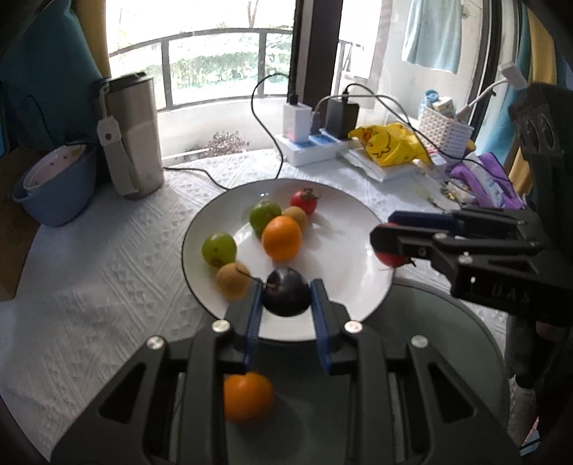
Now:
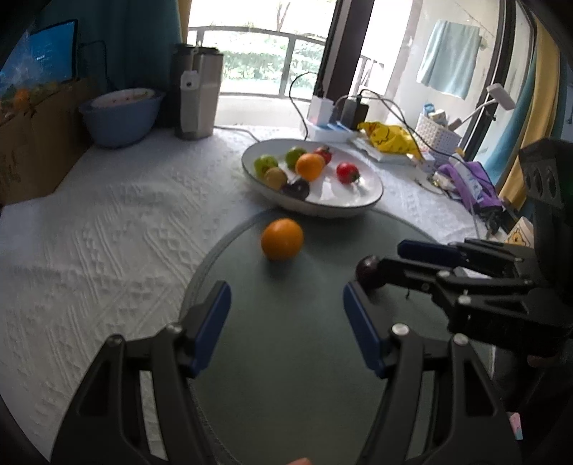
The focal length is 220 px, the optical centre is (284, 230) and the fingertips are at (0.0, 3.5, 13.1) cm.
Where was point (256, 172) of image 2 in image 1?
[206, 265]
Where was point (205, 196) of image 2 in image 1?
[149, 308]
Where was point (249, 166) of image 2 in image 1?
[196, 255]
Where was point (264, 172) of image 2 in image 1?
[215, 269]
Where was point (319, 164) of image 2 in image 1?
[296, 231]
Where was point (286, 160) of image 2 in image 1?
[251, 223]
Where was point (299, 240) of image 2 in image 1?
[267, 394]
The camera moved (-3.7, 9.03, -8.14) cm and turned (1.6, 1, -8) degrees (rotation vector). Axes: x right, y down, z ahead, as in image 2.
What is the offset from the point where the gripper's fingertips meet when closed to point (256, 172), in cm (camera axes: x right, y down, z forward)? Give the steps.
In image 1: (206, 265)
Lens distortion: small
With the camera's turn undone = (206, 265) rotated by (-1.6, -1, 8) degrees = (197, 260)
Parallax in y = 260 − 172 = 88 px
Pixels from centre = 260 − 230 = 30 px
Depth = (focal length × move down − pixels from centre × move ahead) / parallax = (220 × 9.03 − 30 × (-8.14)) / 88 = (1986.6 − (-244.2)) / 88 = 2230.8 / 88 = 25.4 cm
Right of the camera ≈ -3.4 cm
Down from the camera ≈ -7.0 cm
Offset = (right, down, depth) − fingertips = (-3.4, -7.0, 25.4) − (0.0, 3.5, 13.1) = (-3.4, -10.5, 12.3) cm
If I closed now, would that point be between the fingertips? no
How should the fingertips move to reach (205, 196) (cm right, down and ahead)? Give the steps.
In image 1: (149, 308)
Lens distortion: too large to triangulate
Estimated depth ≈ 22.8 cm
Right of the camera ≈ -8.8 cm
Down from the camera ≈ -3.7 cm
Offset = (right, down, depth) − fingertips = (-8.8, -3.7, 22.8) − (0.0, 3.5, 13.1) = (-8.8, -7.2, 9.7) cm
If I closed now, would that point be between the fingertips? no
